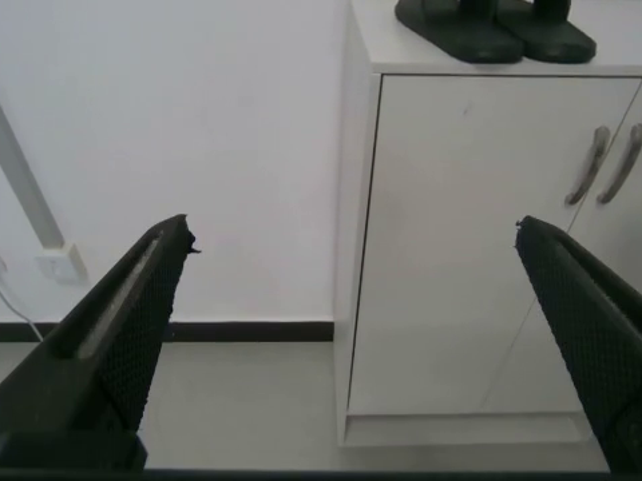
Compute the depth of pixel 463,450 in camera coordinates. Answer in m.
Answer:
Approx. 0.775 m.
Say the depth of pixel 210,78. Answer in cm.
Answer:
Approx. 58.0 cm.
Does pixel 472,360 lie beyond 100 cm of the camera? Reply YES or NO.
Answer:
NO.
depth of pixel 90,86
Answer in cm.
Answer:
Approx. 57.9 cm.
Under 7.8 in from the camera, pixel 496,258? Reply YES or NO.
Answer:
NO.
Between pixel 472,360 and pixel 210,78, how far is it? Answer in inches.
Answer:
Approx. 20.3 in.
